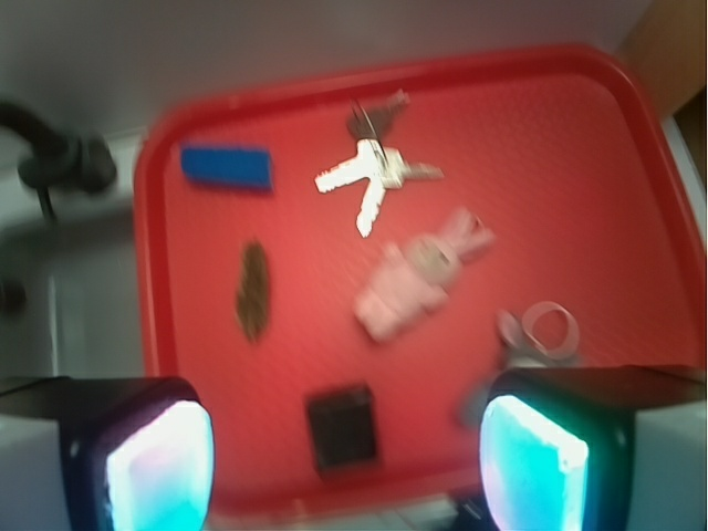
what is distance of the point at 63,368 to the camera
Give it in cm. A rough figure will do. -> About 27 cm
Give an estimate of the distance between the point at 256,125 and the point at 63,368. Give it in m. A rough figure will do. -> About 0.25 m
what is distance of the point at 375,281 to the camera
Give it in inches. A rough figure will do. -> About 9 in
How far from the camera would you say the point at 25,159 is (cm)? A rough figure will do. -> About 26 cm
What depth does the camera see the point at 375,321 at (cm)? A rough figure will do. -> About 23 cm
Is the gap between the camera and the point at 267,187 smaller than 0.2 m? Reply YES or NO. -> NO
